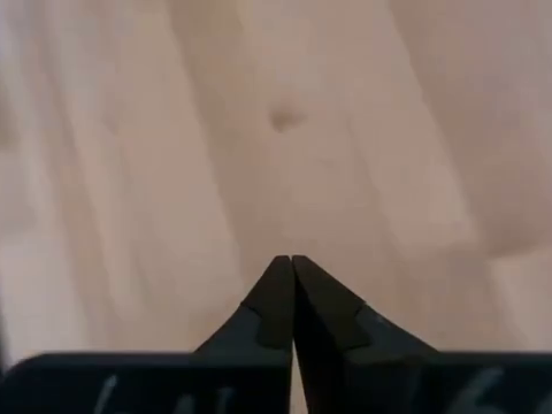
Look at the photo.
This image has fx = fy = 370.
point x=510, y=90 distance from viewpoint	22.7 centimetres
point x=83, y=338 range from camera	25.0 centimetres
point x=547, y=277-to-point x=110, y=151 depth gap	4.6 centimetres
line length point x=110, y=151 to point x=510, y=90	26.2 centimetres
